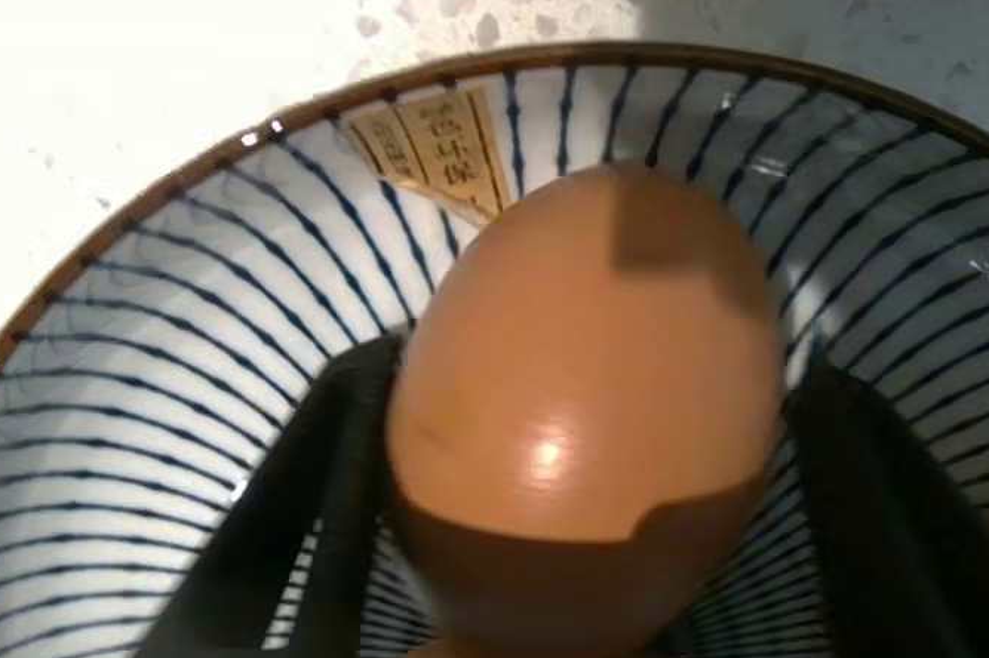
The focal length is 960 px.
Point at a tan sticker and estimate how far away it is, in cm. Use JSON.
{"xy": [426, 138], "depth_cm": 11.6}
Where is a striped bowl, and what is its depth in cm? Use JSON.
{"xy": [967, 286], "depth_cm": 13.3}
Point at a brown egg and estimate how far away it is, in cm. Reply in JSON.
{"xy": [584, 400], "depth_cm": 9.4}
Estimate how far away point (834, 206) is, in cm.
12.9
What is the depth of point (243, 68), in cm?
12.6
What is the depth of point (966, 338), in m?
0.137
